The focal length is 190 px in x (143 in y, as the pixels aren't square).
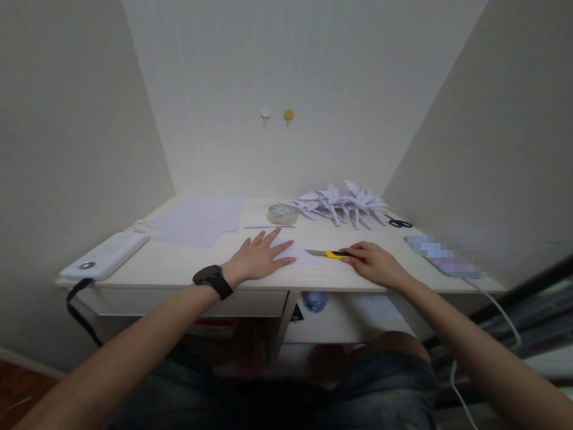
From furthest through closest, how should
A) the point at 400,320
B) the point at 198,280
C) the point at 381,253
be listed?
the point at 400,320 > the point at 381,253 > the point at 198,280

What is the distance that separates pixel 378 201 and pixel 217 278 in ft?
2.00

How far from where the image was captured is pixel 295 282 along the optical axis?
0.35 metres

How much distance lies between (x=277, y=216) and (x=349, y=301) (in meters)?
0.46

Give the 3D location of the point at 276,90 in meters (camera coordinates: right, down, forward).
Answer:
(-0.031, -0.466, 0.533)

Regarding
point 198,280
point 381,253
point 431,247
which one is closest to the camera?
point 198,280

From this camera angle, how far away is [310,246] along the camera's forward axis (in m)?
0.44

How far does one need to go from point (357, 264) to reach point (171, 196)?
26.04 inches

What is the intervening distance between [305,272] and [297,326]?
13.17 inches

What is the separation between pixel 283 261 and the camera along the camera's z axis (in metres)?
0.38

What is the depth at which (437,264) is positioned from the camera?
424mm

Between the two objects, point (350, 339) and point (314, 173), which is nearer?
point (350, 339)

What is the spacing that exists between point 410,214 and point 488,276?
1.010ft

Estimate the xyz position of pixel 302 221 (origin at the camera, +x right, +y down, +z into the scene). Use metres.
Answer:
(0.045, 0.025, 0.570)

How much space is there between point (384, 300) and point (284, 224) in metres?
0.48

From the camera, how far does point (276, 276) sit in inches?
14.02

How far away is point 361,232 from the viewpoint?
54.7 cm

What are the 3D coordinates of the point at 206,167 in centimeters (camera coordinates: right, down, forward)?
(-28.4, -22.1, 64.4)

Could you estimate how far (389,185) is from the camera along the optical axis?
73.0 centimetres

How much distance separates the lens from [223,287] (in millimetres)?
273

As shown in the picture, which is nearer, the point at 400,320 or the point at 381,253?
the point at 381,253

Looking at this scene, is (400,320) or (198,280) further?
(400,320)

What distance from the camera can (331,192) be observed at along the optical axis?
640 mm
